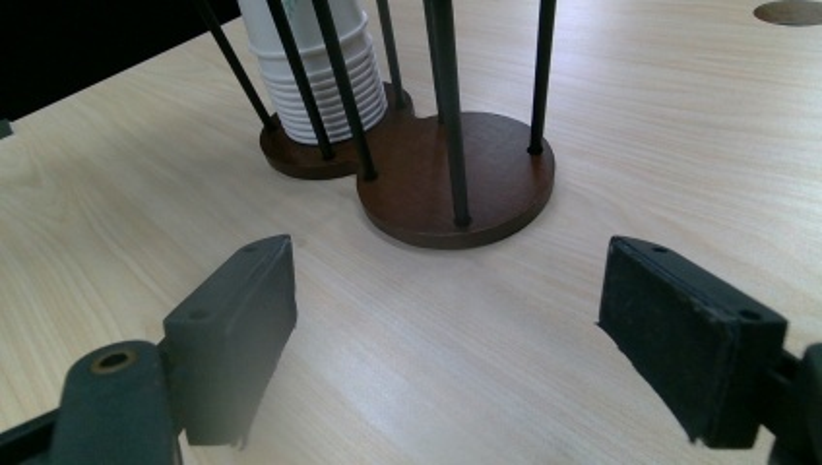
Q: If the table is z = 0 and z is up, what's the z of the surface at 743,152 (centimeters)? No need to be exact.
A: 0
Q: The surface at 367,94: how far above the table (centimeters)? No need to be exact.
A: 3
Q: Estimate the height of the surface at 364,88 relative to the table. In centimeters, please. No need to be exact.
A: 4
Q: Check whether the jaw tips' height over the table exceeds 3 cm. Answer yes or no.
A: Yes
